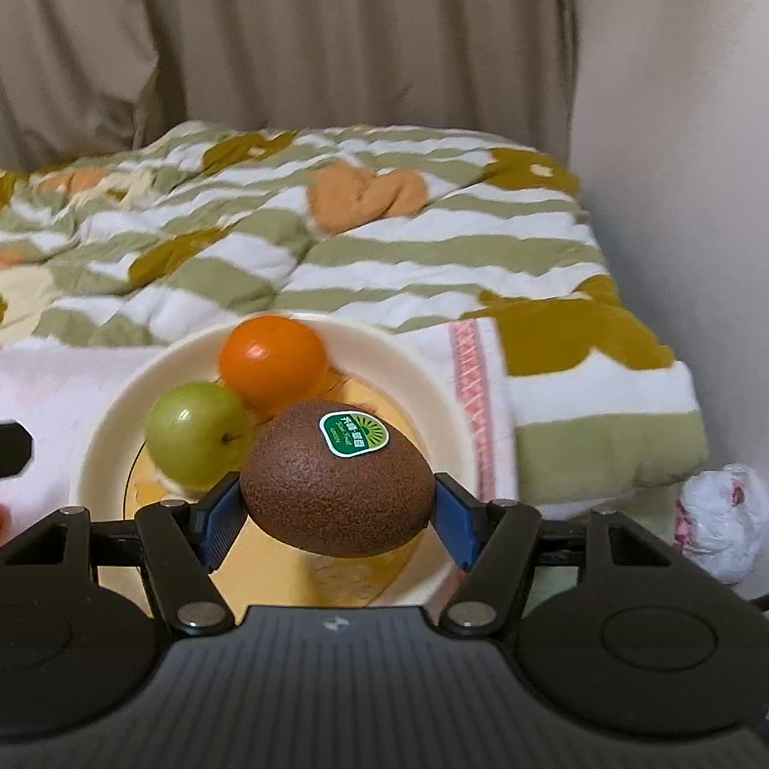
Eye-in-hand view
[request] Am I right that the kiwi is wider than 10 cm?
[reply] no
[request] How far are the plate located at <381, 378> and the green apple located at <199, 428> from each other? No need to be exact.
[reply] roughly 10 cm
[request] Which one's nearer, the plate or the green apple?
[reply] the green apple
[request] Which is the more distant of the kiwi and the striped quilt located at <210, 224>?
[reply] the striped quilt
